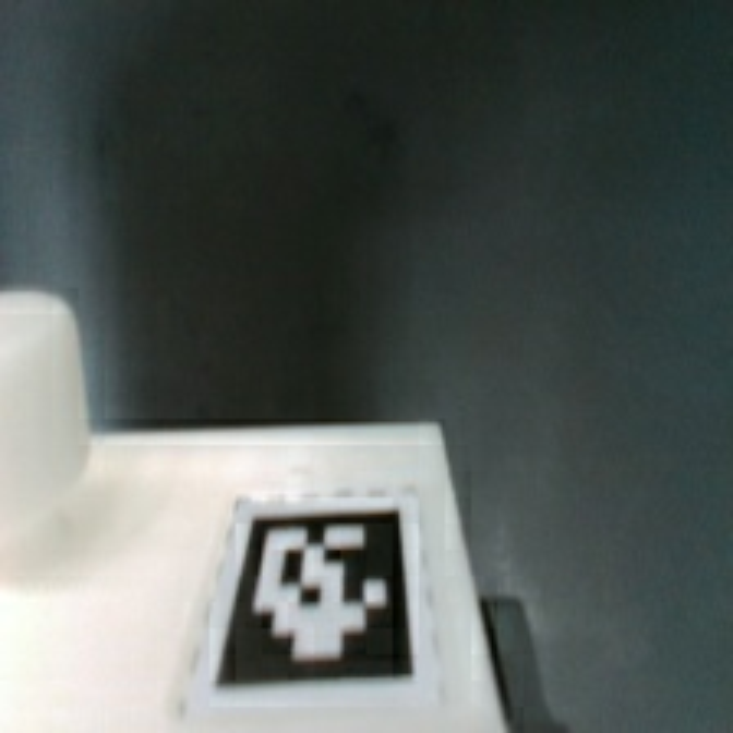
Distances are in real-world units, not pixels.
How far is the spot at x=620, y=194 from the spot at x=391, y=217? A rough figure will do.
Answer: 6 centimetres
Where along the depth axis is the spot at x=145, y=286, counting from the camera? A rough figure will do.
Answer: 13 centimetres
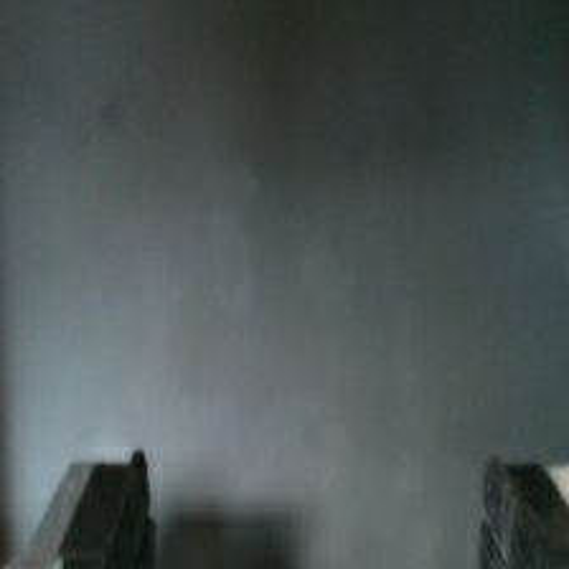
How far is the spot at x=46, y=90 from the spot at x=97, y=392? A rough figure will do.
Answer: 5 centimetres
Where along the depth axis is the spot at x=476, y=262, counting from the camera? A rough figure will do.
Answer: 14 centimetres
